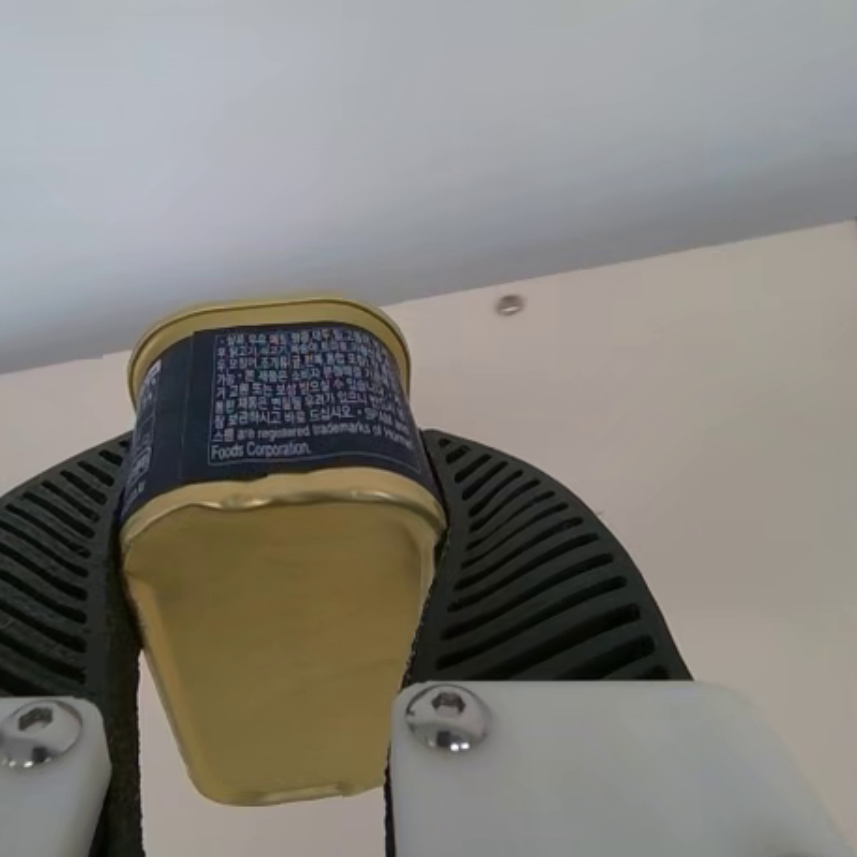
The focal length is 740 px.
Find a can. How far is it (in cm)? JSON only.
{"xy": [281, 620], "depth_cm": 10.3}
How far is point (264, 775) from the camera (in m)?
0.124
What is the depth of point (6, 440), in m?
0.511
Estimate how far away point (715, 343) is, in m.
0.332
